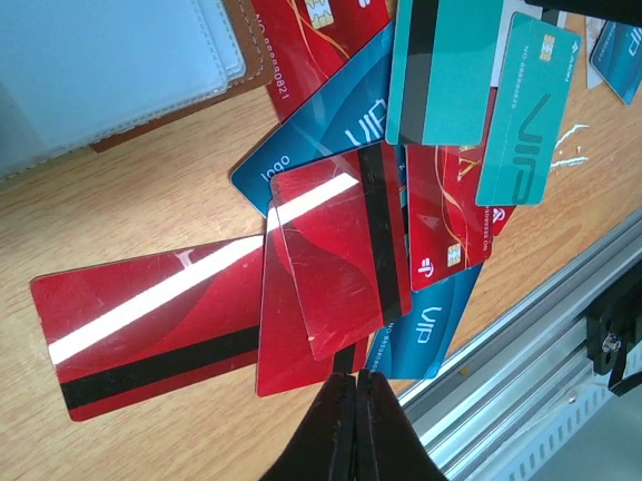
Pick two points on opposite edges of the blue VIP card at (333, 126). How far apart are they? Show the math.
Actual size ≈ 2.5 cm
Endpoints: (308, 100), (352, 147)
Apparent size = sqrt((352 - 308)^2 + (147 - 100)^2) = 64 px
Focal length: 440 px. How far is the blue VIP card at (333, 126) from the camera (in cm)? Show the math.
Depth = focal length * actual size / apparent size = 440 * 2.5 / 64 = 17.2 cm
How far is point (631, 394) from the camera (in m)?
0.393
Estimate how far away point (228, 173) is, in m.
0.146
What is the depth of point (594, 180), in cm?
26.3
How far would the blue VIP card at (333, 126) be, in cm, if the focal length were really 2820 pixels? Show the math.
Depth = focal length * actual size / apparent size = 2820 * 2.5 / 64 = 110.2 cm
